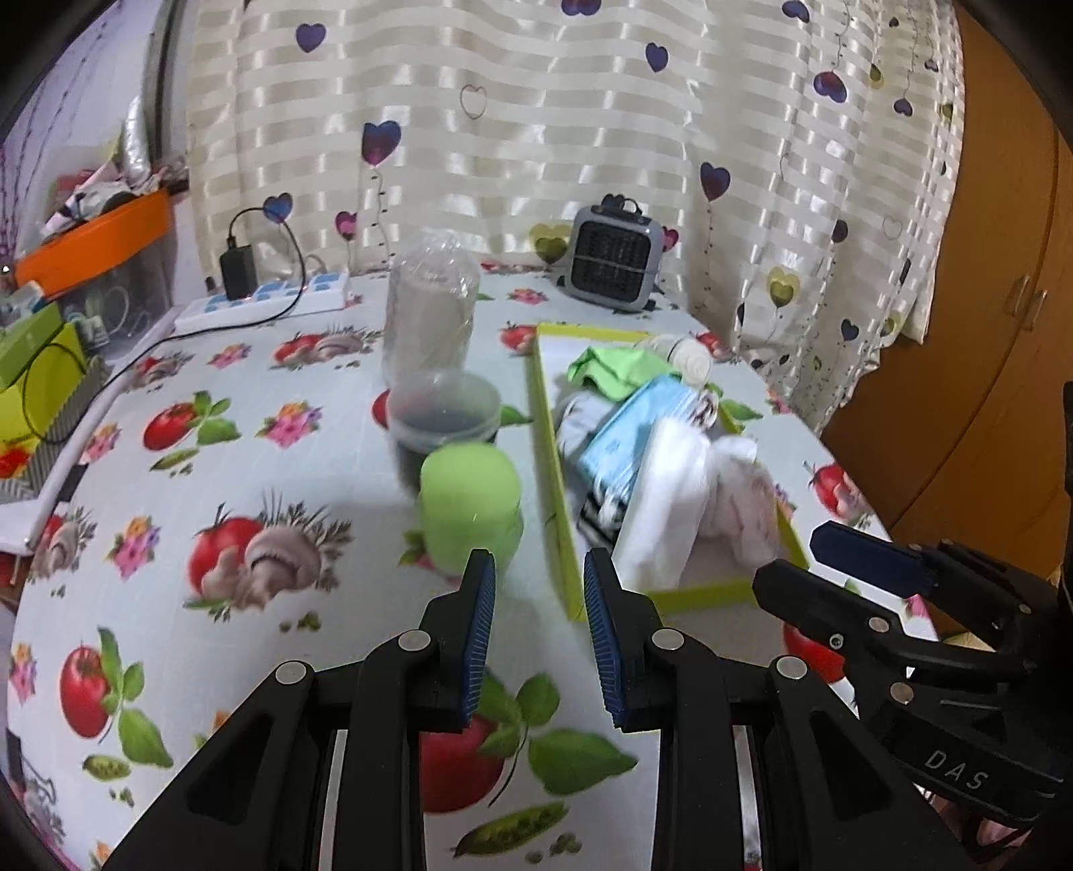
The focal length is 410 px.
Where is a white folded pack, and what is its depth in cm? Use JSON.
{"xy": [661, 503], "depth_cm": 21.2}
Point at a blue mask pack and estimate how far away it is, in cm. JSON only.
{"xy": [621, 436], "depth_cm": 23.2}
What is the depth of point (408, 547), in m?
0.23
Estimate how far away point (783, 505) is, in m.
0.30
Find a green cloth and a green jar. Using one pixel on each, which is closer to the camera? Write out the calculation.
Green cloth: pixel (614, 367), depth ≈ 29.8 cm
Green jar: pixel (470, 503), depth ≈ 18.9 cm
Compare the depths: 18.9 < 29.8
Closer: green jar
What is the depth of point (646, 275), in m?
0.48
